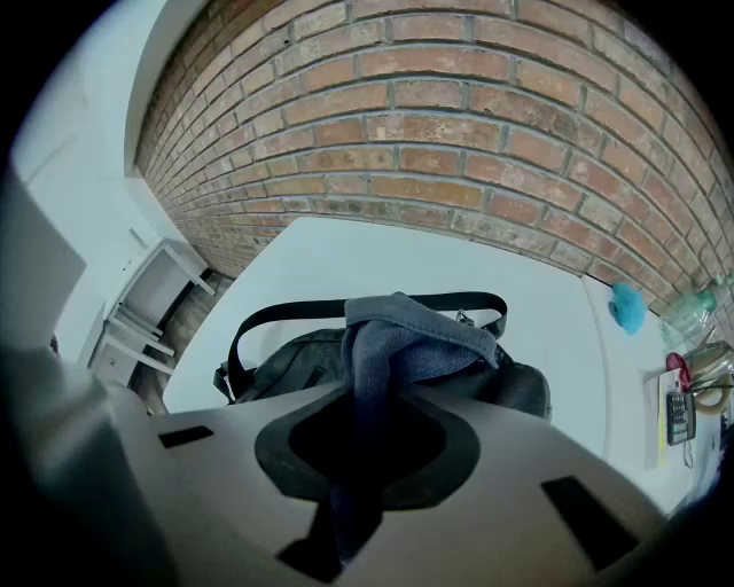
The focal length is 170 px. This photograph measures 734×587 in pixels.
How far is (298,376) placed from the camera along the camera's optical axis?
0.178 meters

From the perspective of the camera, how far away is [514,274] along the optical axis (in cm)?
28.4

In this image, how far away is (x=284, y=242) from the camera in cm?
41.7

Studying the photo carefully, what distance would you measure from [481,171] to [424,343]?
327 mm

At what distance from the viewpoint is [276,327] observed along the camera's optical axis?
27.2cm

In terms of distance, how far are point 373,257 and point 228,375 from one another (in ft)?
1.023

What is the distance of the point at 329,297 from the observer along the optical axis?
0.298 meters

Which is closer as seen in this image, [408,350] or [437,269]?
[408,350]

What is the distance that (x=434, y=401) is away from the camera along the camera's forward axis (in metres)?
0.072

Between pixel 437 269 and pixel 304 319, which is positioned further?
pixel 437 269

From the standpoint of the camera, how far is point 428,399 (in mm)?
75

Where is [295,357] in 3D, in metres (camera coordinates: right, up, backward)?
(-0.090, -0.077, -0.197)

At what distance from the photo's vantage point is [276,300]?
1.006 ft

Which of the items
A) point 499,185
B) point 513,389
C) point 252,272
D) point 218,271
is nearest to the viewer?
point 513,389

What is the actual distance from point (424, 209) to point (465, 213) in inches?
3.35

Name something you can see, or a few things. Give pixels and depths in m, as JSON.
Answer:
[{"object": "backpack", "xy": [297, 362], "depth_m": 0.191}, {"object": "blue-grey cloth", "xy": [396, 338], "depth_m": 0.102}]

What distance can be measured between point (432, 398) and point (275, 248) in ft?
1.516

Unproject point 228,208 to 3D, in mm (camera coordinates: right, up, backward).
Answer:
(-612, 381, -588)
